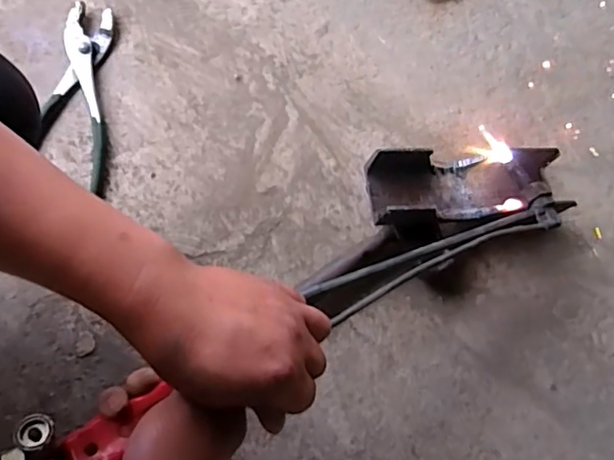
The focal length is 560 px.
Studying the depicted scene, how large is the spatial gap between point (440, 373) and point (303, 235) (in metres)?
0.198

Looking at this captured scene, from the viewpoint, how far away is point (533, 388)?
1.836 ft

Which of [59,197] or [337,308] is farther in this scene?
[337,308]

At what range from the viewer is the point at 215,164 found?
61.1 cm

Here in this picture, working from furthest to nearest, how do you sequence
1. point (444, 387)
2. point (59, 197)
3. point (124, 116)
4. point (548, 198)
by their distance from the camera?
point (124, 116) > point (444, 387) > point (548, 198) > point (59, 197)

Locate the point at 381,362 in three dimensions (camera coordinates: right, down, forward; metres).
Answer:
(0.075, 0.134, 0.569)

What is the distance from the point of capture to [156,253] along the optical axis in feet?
1.073

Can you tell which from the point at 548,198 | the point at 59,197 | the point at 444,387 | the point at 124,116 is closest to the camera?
the point at 59,197

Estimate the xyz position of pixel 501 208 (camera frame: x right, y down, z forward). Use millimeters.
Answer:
(188, -21, 541)

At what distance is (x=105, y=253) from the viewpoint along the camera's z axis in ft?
1.025

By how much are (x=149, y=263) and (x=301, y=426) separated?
0.309 metres

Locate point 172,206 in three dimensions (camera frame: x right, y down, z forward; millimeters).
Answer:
(-144, -25, 600)

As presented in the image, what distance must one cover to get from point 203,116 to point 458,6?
321mm

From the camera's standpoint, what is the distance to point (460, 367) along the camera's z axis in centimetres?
56.7

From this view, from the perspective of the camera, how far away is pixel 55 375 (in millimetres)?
572

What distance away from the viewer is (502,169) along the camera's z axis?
583mm

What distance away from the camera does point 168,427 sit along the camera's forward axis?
348 millimetres

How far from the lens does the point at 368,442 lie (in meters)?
0.553

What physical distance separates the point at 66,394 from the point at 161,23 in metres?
0.417

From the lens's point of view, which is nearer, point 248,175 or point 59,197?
point 59,197

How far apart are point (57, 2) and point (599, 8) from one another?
62.6 cm

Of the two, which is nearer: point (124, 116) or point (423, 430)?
point (423, 430)

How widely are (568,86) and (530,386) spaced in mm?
332
